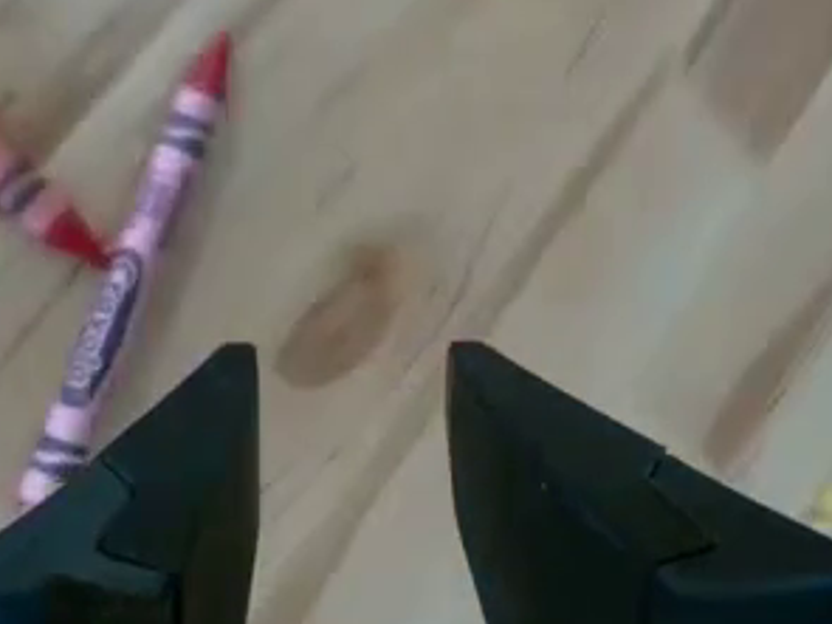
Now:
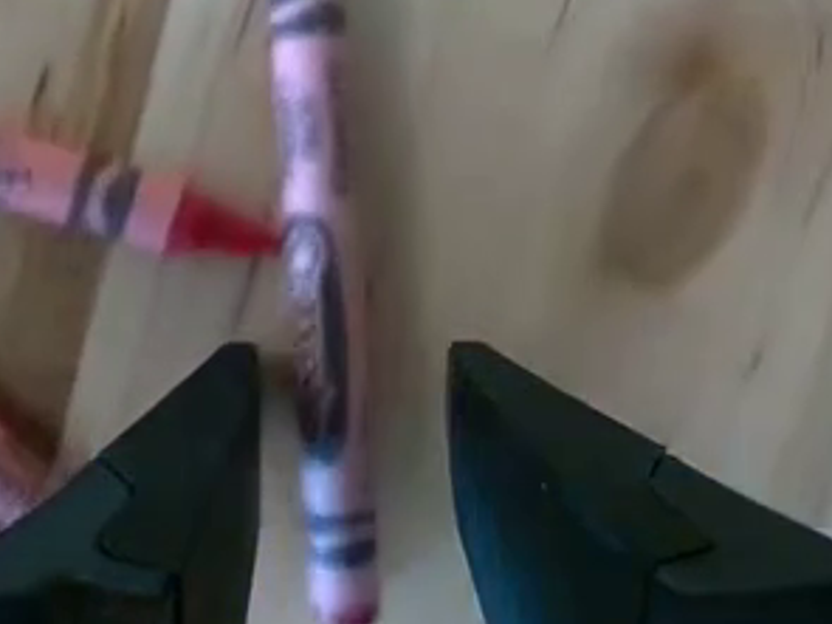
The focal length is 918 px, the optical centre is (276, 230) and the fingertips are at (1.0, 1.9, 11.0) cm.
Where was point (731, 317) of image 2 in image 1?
[331, 423]
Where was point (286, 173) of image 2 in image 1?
[129, 222]
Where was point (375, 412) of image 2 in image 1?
[115, 389]
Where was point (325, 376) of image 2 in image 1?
[99, 354]
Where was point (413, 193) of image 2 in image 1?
[194, 269]
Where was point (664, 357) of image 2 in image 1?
[286, 432]
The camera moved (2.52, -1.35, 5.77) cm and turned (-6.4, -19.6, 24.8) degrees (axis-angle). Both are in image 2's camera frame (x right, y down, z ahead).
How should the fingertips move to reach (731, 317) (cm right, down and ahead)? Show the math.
Same point in image 1: (331, 423)
Lens distortion: small
Corrected for the turn = (331, 423) rotated by (6.4, 19.6, -24.8) degrees = (715, 218)
Disparity in y = 218 − 317 = -99 px
Pixels from centre = 218 − 230 = -12 px
Depth = (focal length × move down − pixels from centre × move ahead) ÷ disparity = (918 × (-1.35) − (-12) × 5.77) ÷ (-99) = (-1239.3 − (-69.24)) ÷ (-99) = -1170.06 ÷ (-99) = 11.8 cm
Right of the camera = (x − centre x) × depth ÷ focal length = (731 − 276) × 11.8 ÷ 918 = 5.8 cm
Down from the camera = (y − centre y) × depth ÷ focal length = (317 − 230) × 11.8 ÷ 918 = 1.1 cm
From the fingertips = (right, down, depth) − fingertips = (5.8, 1.1, 11.8) − (1.0, 1.9, 11.0) = (4.8, -0.8, 0.8) cm
Between the fingers? maybe
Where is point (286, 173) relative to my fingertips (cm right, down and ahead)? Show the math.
Same point in image 1: (129, 222)
Lens distortion: small
Corrected for the turn = (129, 222) rotated by (6.4, 19.6, -24.8) degrees = (425, 116)
Disparity in x = 425 − 286 = 139 px
Pixels from centre = 425 − 276 = 149 px
Depth = (focal length × move right − pixels from centre × move ahead) ÷ disparity = (918 × 2.52 − 149 × 5.77) ÷ 139 = (2313.36 − 859.73) ÷ 139 = 1453.63 ÷ 139 = 10.5 cm
Right of the camera = (x − centre x) × depth ÷ focal length = (286 − 276) × 10.5 ÷ 918 = 0.1 cm
Down from the camera = (y − centre y) × depth ÷ focal length = (173 − 230) × 10.5 ÷ 918 = -0.7 cm
From the fingertips = (right, down, depth) − fingertips = (0.1, -0.7, 10.5) − (1.0, 1.9, 11.0) = (-0.9, -2.6, -0.5) cm
Between the fingers? no
